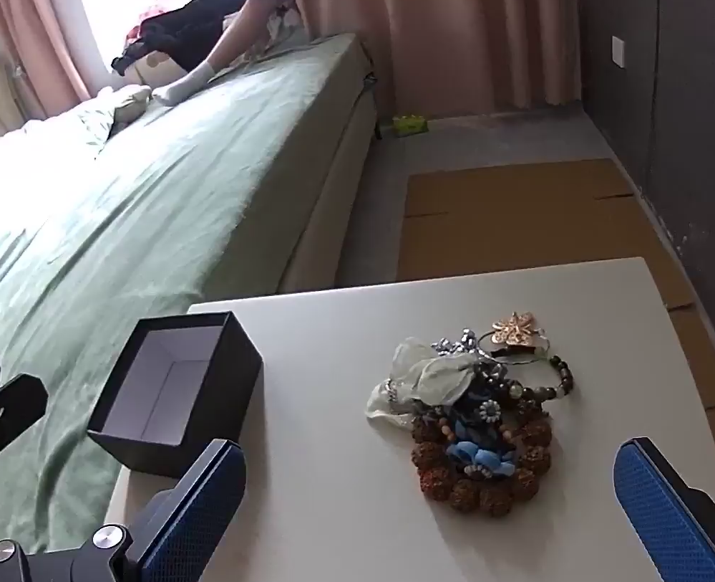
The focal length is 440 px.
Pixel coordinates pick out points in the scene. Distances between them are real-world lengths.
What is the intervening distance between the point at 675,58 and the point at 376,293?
804 millimetres

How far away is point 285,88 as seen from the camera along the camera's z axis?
1.009 m

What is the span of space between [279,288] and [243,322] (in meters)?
0.330

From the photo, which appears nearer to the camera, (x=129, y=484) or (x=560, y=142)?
(x=129, y=484)

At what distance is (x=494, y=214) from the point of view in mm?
1100

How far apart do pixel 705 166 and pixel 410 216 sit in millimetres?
764

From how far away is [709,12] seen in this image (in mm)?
448

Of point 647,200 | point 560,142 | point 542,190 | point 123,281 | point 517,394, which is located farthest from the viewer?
point 560,142

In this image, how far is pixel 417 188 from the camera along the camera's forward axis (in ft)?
4.242

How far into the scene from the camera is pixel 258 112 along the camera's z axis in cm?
92.2

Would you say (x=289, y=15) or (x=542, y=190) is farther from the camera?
(x=289, y=15)

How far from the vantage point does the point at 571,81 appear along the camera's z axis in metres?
1.341

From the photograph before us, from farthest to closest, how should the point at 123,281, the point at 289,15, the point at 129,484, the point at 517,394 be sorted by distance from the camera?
the point at 289,15 → the point at 123,281 → the point at 129,484 → the point at 517,394

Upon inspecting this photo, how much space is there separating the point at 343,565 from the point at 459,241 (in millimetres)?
925

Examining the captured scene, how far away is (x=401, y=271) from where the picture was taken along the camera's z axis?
103.8 cm

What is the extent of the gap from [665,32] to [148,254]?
3.364 ft

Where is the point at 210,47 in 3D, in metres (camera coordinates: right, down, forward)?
(-0.634, -0.988, 1.549)

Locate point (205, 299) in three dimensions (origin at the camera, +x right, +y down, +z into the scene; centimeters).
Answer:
(-18.7, 0.8, 51.8)

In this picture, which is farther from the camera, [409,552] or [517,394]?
[517,394]

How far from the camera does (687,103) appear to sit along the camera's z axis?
62.0 cm

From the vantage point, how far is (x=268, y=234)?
697 mm

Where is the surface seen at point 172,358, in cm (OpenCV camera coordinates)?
(-16.3, 5.6, 36.0)

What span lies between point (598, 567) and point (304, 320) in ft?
0.937
